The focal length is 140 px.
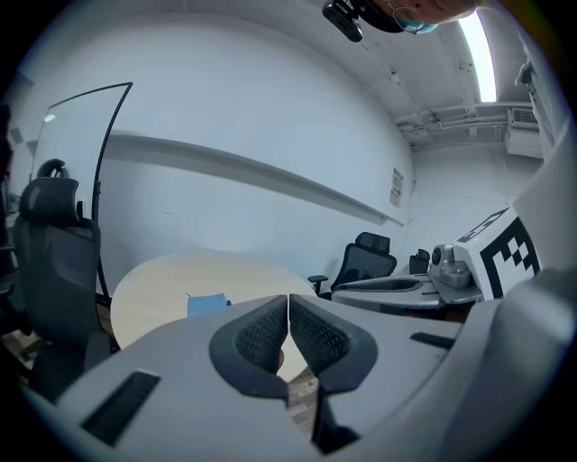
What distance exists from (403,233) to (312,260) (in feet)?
7.252

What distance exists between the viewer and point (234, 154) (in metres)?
0.885

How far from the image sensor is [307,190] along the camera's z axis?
4.358ft

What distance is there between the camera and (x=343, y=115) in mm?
1202

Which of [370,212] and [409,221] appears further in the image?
[409,221]

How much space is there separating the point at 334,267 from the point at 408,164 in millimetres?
2561

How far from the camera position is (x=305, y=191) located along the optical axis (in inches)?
51.87

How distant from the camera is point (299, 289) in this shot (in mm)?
781

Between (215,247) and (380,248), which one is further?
(380,248)

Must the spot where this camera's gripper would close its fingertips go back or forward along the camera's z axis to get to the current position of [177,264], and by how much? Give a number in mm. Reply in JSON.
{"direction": "forward", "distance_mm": 561}

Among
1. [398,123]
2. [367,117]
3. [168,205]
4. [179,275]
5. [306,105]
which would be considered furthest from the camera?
[398,123]

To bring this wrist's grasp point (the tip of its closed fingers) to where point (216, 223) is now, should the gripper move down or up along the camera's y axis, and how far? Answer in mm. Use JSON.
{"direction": "up", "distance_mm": 104}

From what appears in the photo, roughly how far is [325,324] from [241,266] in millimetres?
924

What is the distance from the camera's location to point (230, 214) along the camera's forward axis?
3.514ft

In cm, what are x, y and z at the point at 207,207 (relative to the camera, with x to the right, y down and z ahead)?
(-65.3, -17.9, 98.6)

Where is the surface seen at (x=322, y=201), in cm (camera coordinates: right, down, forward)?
(35.0, -29.9, 142.2)

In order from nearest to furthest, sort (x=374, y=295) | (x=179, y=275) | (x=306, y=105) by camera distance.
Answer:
(x=374, y=295) < (x=179, y=275) < (x=306, y=105)

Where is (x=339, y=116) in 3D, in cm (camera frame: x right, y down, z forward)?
(54.1, -122.7, 118.4)

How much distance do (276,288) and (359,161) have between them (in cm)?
157.8

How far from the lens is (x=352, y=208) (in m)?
1.642

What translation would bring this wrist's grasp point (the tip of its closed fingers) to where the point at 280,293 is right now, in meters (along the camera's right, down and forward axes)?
(-0.055, 0.292, 0.581)

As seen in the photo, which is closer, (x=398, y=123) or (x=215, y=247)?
(x=215, y=247)

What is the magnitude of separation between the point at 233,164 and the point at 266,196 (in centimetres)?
38.6

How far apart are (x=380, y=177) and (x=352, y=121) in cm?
82.6

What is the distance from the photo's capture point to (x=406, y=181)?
204.9cm

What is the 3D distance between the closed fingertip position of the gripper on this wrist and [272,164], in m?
1.059

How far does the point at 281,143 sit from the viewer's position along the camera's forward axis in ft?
3.264
